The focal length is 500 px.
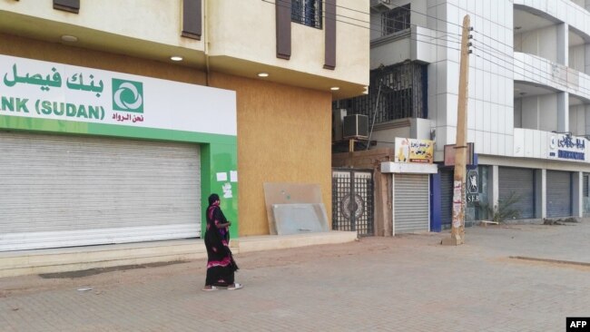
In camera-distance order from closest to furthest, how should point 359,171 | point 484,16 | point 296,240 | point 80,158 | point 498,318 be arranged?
point 498,318
point 80,158
point 296,240
point 359,171
point 484,16

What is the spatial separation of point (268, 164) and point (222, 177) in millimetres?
1823

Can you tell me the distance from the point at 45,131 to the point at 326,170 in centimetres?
807

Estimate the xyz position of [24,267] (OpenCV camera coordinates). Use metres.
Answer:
(-4.82, 1.80, 8.87)

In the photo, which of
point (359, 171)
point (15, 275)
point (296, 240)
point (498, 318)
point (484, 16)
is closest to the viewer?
point (498, 318)

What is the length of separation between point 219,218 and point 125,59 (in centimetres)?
542

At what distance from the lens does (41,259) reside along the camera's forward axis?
909cm

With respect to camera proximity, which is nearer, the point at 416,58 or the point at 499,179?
the point at 416,58

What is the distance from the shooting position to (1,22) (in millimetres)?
9188

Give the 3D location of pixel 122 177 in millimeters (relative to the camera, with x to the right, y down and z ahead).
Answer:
(-3860, 253, 11125)

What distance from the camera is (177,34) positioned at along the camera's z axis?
10.9 m

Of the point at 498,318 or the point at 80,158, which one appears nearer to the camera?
the point at 498,318

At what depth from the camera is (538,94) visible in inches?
1015

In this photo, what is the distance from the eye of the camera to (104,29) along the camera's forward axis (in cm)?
978

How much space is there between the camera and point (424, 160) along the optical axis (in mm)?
18078

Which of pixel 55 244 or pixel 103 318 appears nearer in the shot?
pixel 103 318

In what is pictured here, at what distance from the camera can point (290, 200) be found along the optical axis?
14.3 m

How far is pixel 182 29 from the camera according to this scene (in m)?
10.9

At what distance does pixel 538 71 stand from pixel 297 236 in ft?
53.1

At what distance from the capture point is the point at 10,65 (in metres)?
9.31

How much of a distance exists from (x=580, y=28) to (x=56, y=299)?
28.4m

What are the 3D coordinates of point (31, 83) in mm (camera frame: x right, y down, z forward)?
(-5039, -1587, 9523)

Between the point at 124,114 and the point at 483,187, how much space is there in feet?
51.4
